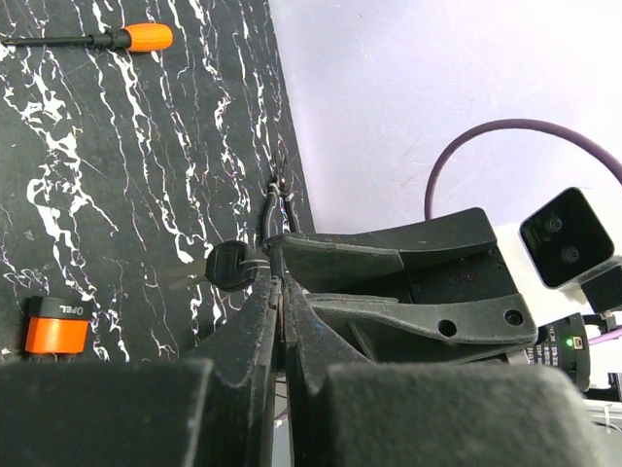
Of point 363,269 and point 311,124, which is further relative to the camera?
point 311,124

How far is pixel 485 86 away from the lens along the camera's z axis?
2.259 ft

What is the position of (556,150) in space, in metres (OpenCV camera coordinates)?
(0.380, -0.129, 0.672)

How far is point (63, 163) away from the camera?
1.133 ft

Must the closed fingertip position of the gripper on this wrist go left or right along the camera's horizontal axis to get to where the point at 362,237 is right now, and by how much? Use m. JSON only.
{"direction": "right", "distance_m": 0.036}

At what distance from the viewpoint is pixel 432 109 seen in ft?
2.378

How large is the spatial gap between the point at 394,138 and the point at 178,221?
0.442 metres

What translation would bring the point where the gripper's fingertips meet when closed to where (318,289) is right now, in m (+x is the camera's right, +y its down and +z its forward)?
(0.015, 0.010, 0.072)

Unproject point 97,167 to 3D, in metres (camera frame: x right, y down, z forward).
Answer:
(-0.198, -0.061, 0.377)

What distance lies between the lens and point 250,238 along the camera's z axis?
0.607 meters

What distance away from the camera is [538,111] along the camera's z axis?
0.670m

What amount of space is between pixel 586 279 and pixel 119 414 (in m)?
0.240

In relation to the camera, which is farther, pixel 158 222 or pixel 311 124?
pixel 311 124

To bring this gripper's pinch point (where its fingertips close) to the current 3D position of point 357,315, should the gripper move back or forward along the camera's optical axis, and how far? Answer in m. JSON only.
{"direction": "forward", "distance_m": 0.028}

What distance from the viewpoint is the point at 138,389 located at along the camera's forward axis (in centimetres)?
3.2

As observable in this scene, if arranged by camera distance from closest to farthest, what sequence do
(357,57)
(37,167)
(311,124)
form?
(37,167) → (357,57) → (311,124)

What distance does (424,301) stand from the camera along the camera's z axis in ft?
0.740

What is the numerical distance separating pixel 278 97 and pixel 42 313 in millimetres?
559

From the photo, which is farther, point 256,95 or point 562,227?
point 256,95

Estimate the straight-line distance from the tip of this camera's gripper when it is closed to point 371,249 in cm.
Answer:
6.7

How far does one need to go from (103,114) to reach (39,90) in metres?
0.064

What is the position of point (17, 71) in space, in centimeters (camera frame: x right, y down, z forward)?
(-23.2, -12.8, 31.6)

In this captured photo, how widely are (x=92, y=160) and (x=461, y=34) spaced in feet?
1.948

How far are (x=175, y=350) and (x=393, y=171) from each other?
502 millimetres

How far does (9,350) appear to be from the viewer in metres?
0.289

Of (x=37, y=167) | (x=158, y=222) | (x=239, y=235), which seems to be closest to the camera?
(x=37, y=167)

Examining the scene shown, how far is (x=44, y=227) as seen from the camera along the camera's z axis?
323 mm
